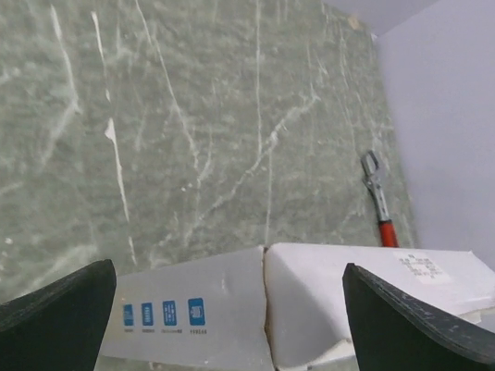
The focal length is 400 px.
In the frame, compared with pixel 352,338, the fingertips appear higher.
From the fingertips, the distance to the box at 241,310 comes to 5 centimetres.
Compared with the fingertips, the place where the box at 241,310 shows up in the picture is lower.
